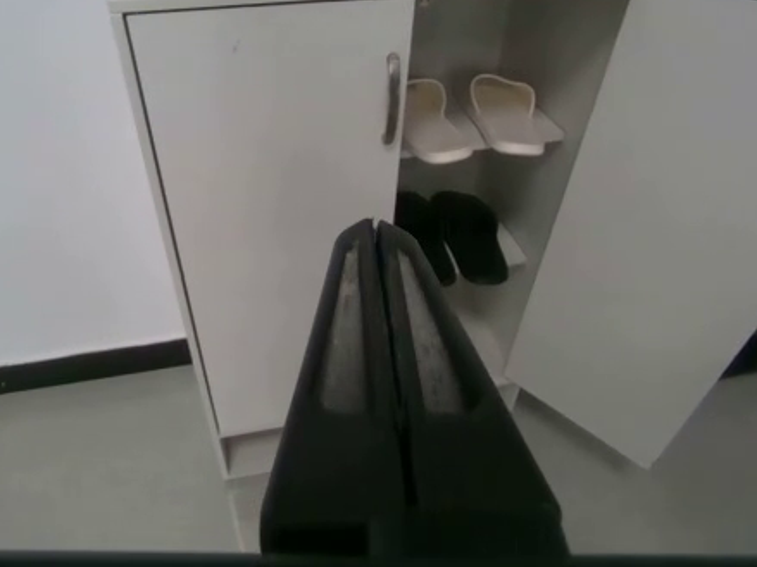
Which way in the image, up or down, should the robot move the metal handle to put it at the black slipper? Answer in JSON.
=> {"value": "down"}
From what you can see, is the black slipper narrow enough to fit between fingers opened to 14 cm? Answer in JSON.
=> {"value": true}
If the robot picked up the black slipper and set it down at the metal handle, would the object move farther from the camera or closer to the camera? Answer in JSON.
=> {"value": "closer"}
